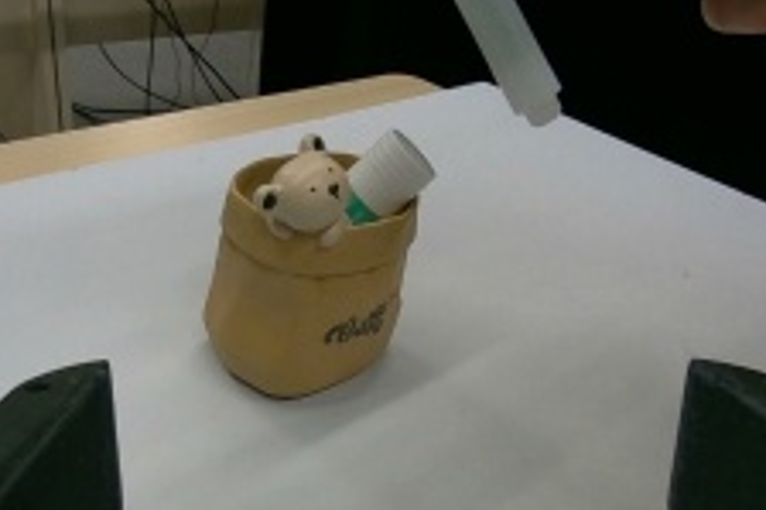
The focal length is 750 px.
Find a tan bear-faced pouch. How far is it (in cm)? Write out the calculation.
Pixel: (299, 313)
Edges: (215, 264), (397, 300)
Size in pixels = sqrt((397 - 215)**2 + (300 - 264)**2) = 186 px
True size ~ 7.5 cm
Depth = focal length * true size / size in pixels = 750 * 7.5 / 186 = 30.2 cm
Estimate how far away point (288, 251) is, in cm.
26.6
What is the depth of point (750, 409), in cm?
8.4
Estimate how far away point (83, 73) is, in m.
2.02
